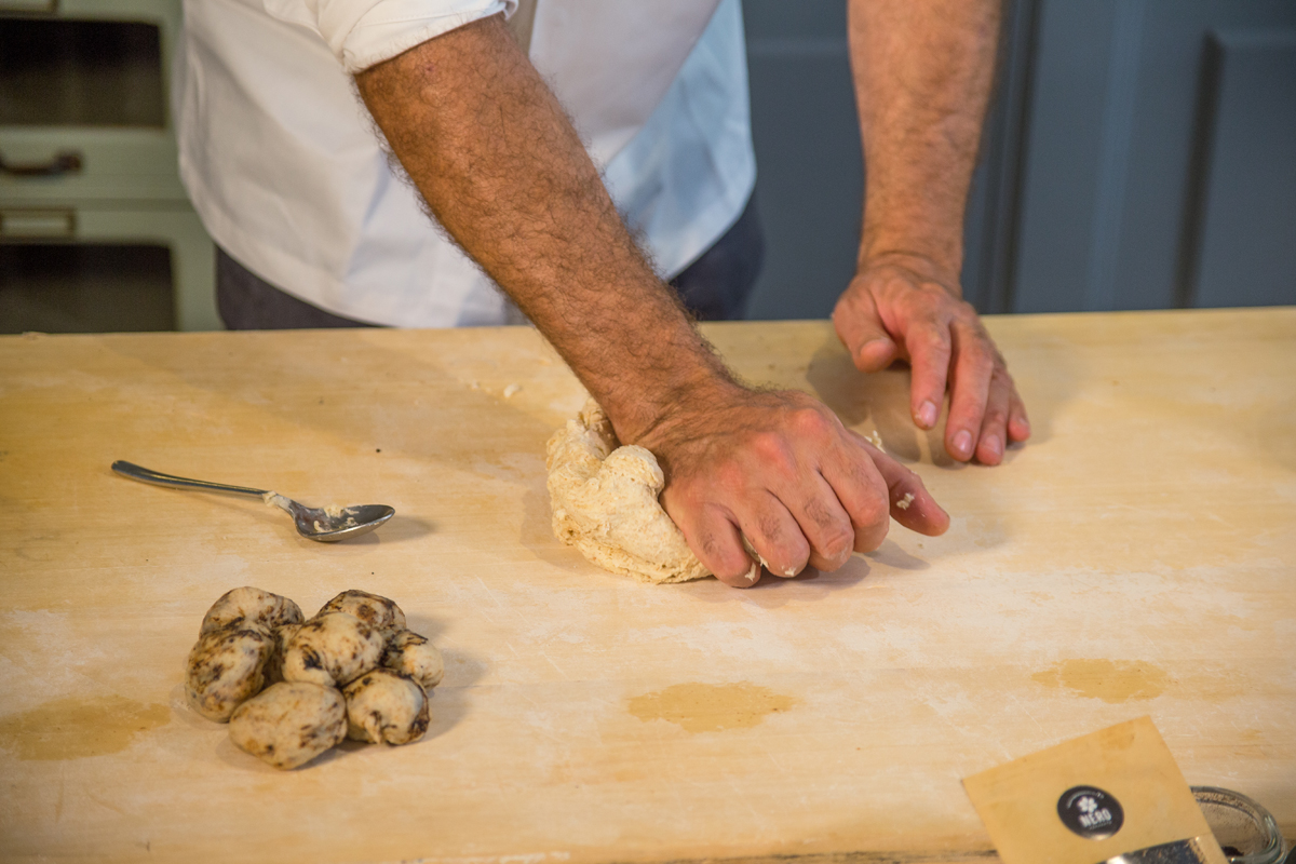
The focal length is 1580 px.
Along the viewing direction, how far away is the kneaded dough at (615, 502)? About 87.6 centimeters
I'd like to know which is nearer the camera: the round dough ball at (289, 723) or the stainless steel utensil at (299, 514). The round dough ball
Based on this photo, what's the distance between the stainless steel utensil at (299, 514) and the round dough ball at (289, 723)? About 20.5 centimeters
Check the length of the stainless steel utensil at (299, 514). About 15.9 centimeters
